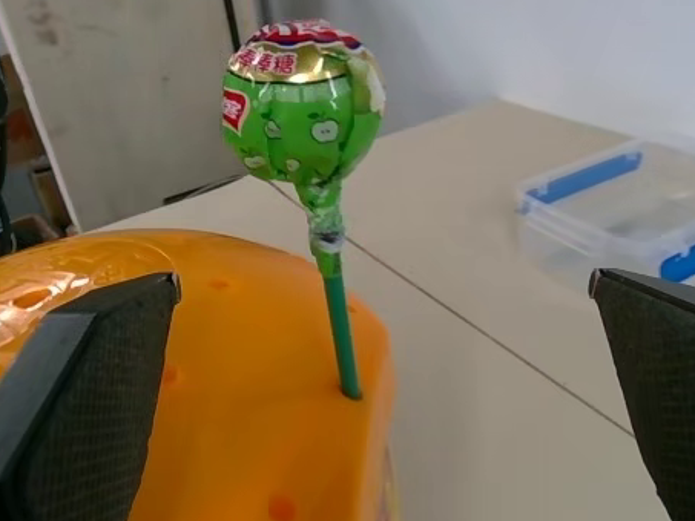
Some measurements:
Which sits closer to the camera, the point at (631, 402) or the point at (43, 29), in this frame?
point at (631, 402)
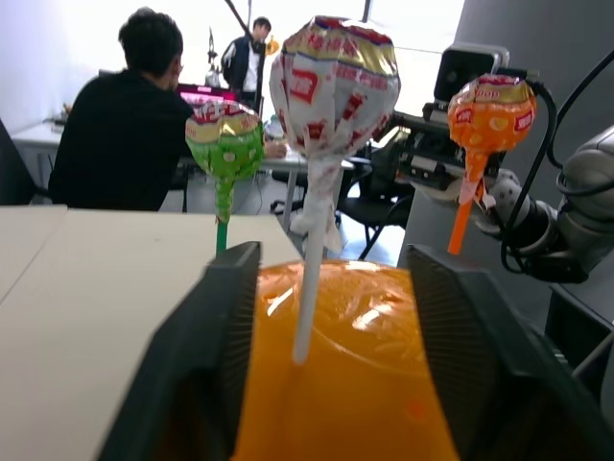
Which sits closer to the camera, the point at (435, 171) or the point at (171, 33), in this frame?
point at (435, 171)
